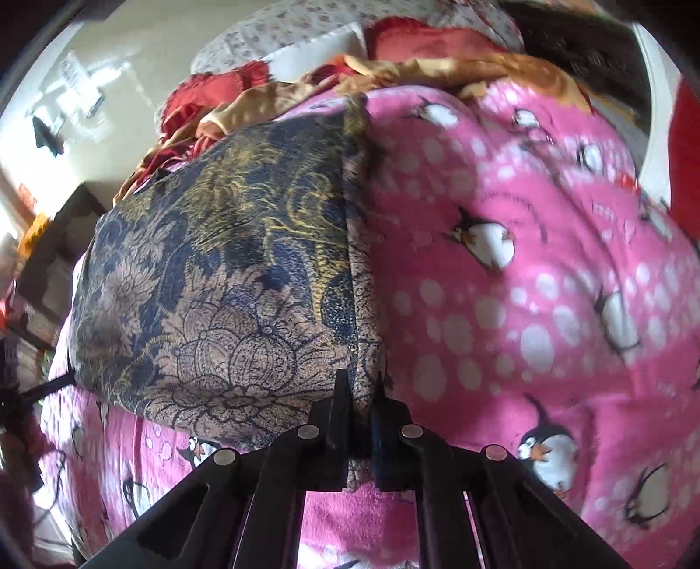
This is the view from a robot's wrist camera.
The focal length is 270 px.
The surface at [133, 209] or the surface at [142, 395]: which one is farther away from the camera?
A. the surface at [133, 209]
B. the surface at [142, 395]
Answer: A
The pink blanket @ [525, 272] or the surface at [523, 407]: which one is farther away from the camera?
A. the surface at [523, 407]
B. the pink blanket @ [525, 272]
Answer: B
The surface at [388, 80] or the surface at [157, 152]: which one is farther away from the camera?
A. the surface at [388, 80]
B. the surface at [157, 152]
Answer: B
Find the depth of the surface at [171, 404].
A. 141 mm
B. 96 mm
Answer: A
